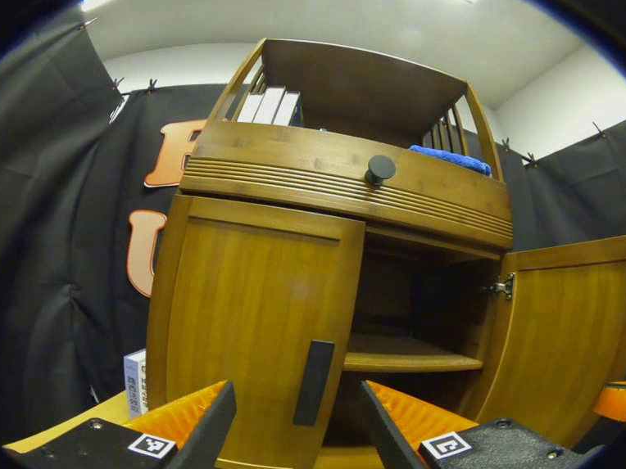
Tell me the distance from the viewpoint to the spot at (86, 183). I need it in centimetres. Maybe 65.5 centimetres.
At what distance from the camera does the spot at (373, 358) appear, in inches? That's 14.0 inches.
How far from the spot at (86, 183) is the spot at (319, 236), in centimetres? It's about 89.2 centimetres.
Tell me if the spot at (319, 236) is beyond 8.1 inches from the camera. Yes.
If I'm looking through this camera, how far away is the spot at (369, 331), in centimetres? It's roughly 62.0 centimetres from the lens.
